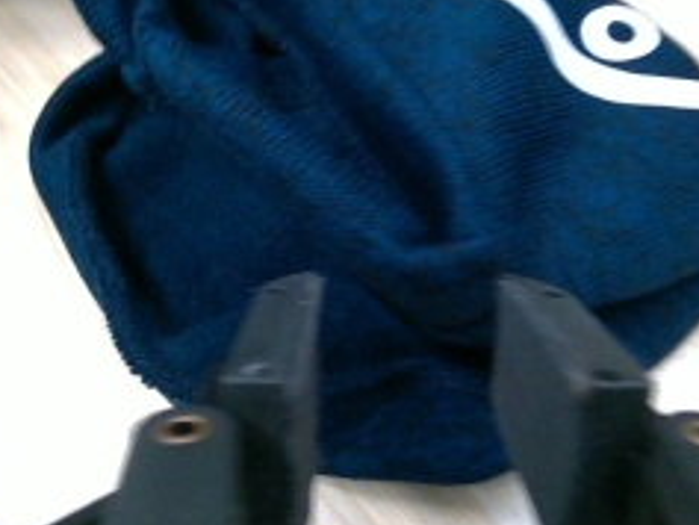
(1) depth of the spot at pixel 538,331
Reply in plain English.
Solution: It's about 0.084 meters away.
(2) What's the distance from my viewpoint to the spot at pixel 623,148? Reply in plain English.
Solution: The camera is 0.175 meters from the spot at pixel 623,148.
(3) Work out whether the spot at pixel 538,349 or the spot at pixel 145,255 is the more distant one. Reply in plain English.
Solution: The spot at pixel 145,255.
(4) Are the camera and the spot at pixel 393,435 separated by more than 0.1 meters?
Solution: yes
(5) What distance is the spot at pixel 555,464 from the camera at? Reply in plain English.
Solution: That's 0.078 meters.
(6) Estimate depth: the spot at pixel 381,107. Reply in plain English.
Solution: About 0.177 meters.
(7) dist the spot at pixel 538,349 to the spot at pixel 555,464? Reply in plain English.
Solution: 0.014 meters or so.
